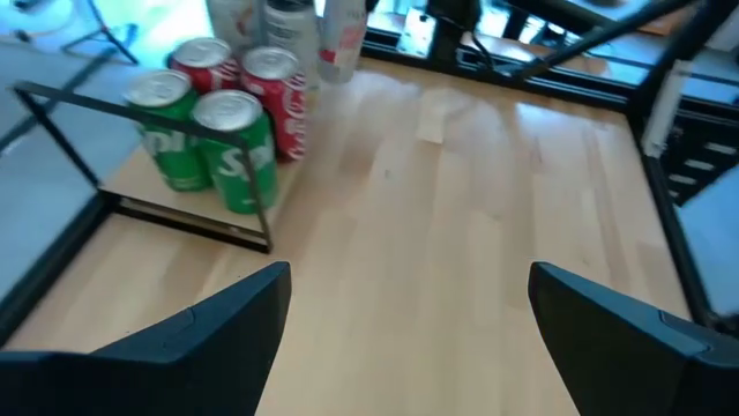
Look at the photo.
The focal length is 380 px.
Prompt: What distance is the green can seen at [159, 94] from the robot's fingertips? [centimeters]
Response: Around 32.4 cm, I'd say.

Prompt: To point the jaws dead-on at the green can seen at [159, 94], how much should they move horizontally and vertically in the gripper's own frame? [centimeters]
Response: Move 20.2 cm to the left and 4.1 cm up.

